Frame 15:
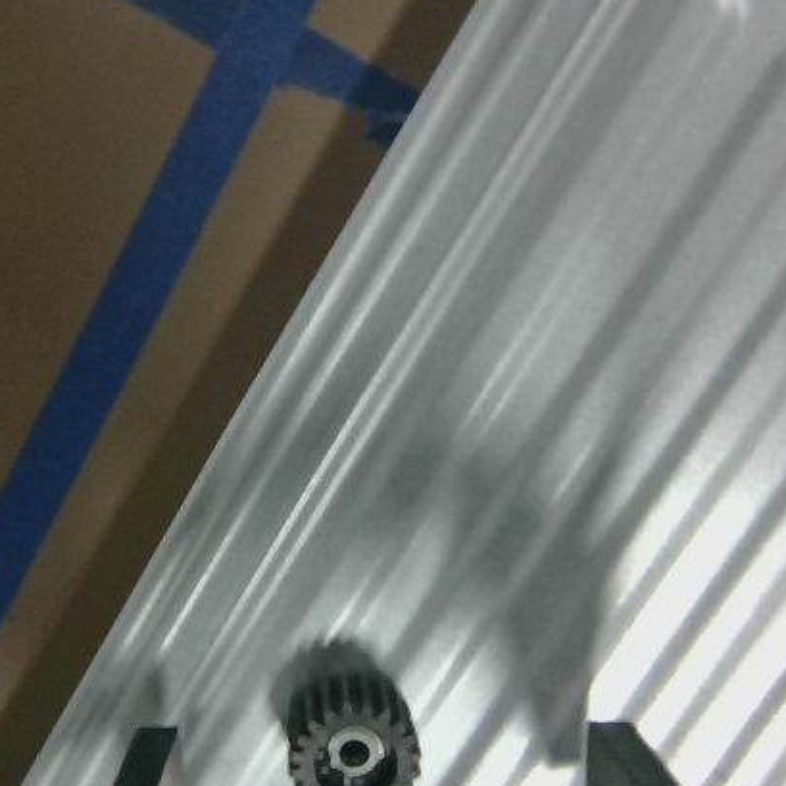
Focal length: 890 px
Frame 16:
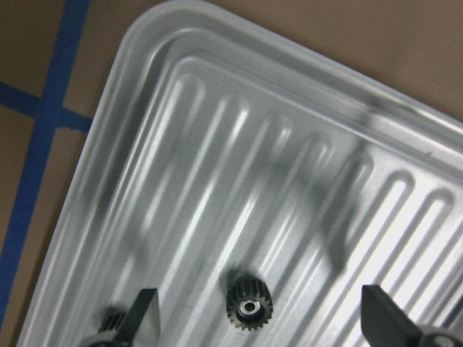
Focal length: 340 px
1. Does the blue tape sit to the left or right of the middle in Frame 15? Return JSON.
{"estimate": "left"}
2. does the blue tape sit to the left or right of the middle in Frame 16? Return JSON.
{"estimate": "left"}
